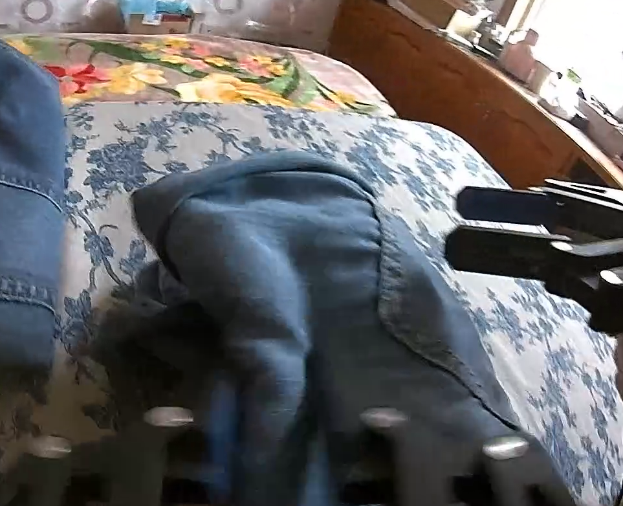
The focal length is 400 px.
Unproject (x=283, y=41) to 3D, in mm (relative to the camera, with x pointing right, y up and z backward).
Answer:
(-127, 1094, -1875)

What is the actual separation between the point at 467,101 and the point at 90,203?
1500 mm

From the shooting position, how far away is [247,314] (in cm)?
13.0

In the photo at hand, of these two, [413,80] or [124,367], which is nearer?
[124,367]

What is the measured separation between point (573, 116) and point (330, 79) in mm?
947

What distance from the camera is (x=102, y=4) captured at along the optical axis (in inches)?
52.83

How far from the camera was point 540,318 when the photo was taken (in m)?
0.299

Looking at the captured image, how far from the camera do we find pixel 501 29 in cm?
147.5

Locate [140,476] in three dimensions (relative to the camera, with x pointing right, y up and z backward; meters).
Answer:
(-0.031, -0.042, -0.062)

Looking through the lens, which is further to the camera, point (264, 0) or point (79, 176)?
point (264, 0)

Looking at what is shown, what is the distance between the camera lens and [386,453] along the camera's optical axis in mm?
76

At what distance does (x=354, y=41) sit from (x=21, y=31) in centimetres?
161.7

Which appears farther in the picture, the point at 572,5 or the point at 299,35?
the point at 299,35

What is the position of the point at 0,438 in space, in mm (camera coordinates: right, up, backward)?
(-126, -78, -115)

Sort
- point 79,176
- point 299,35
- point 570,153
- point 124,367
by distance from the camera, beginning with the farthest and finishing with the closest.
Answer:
point 299,35, point 570,153, point 79,176, point 124,367

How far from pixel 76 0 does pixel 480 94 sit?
68.09 inches

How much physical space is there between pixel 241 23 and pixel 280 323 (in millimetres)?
1978

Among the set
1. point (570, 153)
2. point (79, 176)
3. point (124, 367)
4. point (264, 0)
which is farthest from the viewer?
point (264, 0)

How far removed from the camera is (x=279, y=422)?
11.2 centimetres

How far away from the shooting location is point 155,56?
947 millimetres

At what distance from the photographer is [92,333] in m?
0.164

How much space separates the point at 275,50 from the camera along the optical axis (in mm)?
1261

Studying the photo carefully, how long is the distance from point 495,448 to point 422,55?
1.764 metres
